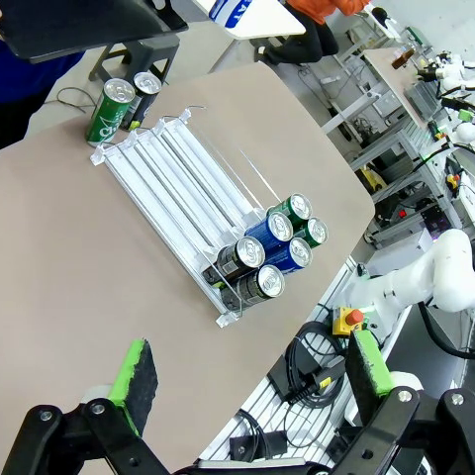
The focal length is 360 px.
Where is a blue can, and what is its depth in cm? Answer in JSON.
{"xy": [274, 232], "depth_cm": 56.8}
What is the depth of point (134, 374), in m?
0.116
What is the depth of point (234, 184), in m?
0.754
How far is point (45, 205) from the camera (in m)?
0.521
